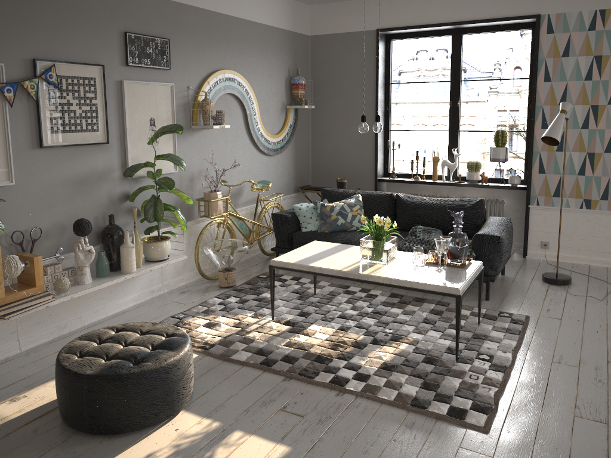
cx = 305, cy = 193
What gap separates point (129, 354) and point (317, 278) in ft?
8.60

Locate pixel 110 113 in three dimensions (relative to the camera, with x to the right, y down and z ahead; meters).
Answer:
(-1.55, -0.64, 4.20)

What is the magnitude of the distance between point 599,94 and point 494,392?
371 cm

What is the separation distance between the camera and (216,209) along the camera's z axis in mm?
5056

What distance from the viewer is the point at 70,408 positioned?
2.68m

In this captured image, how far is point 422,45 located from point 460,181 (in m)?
32.9

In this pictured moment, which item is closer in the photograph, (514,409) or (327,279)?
(514,409)

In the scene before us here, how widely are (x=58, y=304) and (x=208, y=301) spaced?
1193 millimetres

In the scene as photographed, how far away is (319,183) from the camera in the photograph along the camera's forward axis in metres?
7.11

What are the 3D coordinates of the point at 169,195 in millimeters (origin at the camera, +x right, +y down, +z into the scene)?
(-1246, 27, 4846)

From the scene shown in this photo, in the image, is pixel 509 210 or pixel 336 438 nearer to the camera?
pixel 336 438

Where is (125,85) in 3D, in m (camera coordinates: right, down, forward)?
(-1.46, -0.87, 4.29)

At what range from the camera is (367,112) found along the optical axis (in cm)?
664

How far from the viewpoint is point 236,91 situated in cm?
555

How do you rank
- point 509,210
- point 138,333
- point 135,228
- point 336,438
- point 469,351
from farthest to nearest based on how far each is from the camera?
point 509,210 → point 135,228 → point 469,351 → point 138,333 → point 336,438

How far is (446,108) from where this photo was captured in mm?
36681

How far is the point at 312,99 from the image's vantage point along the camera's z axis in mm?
6995

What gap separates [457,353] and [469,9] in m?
4.04

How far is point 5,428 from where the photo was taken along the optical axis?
9.04 feet

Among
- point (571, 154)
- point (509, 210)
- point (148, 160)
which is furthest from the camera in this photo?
point (509, 210)

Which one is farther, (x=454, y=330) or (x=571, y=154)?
(x=571, y=154)

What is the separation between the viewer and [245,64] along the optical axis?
18.8ft

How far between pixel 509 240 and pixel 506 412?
7.51 ft
